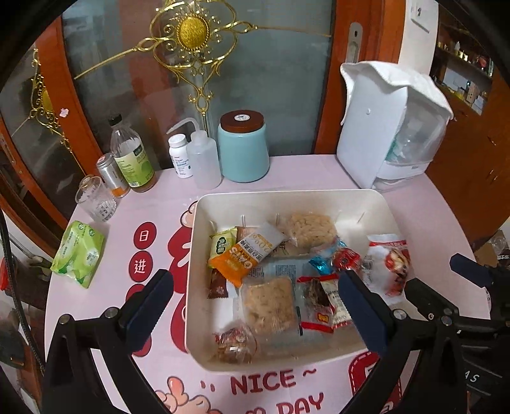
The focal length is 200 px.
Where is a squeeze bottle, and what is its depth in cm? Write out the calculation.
Pixel: (204, 159)
Opposite edges: (188, 159), (216, 144)
Apparent span = √((216 − 188)² + (159 − 144)²) = 32 px
Physical span ≈ 6.1 cm
Depth = focal length × physical span ÷ apparent span = 200 × 6.1 ÷ 32 = 38.1 cm
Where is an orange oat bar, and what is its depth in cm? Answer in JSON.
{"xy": [242, 258], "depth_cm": 27.0}
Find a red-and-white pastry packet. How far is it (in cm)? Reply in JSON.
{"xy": [390, 264], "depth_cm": 20.2}
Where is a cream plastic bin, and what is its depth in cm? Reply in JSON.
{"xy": [204, 204], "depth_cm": 30.0}
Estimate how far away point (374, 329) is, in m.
0.064
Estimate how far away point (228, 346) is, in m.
0.205
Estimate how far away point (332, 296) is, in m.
0.239
